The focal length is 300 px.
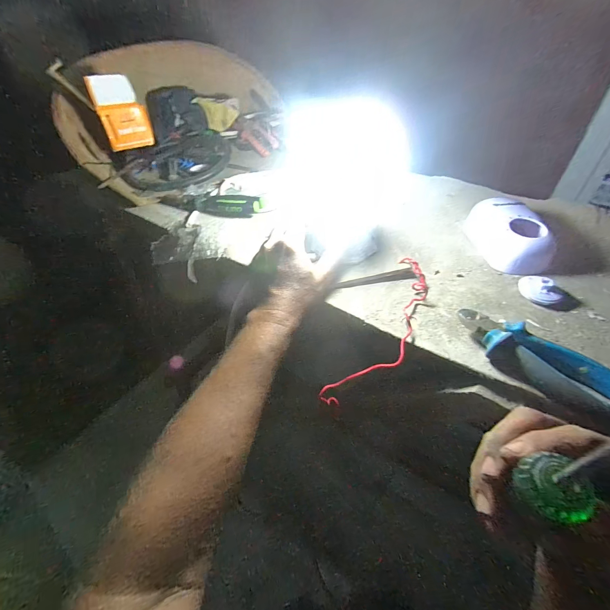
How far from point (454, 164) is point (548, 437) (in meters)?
1.01

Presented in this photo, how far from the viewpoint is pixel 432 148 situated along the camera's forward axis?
1.01 metres

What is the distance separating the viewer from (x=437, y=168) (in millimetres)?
1012

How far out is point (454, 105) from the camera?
0.96 m

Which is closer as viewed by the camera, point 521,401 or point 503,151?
point 521,401

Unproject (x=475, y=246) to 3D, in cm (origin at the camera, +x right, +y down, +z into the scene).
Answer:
(23.0, -7.9, 40.5)

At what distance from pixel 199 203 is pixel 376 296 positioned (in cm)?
32.3

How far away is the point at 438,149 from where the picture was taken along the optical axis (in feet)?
3.25

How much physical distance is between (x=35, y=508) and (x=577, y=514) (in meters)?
1.04

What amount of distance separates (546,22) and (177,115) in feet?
2.88

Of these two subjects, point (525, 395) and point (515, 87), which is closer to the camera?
point (525, 395)

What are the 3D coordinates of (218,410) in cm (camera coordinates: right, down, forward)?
(-6.9, 8.4, 23.9)

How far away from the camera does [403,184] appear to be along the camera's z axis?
0.56 m

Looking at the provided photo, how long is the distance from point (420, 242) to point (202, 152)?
484 millimetres

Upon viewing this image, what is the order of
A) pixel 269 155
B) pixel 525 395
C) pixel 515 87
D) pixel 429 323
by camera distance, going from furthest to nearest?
1. pixel 515 87
2. pixel 269 155
3. pixel 429 323
4. pixel 525 395

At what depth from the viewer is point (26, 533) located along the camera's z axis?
0.70m

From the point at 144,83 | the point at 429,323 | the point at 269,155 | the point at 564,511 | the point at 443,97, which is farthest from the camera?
the point at 443,97

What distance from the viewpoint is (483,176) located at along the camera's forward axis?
0.91 m

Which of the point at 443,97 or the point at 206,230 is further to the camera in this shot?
the point at 443,97

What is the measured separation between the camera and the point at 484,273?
0.37 m

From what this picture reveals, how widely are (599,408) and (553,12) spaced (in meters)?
0.94

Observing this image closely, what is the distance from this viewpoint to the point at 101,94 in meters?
0.53

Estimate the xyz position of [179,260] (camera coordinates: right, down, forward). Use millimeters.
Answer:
(-192, -68, 461)
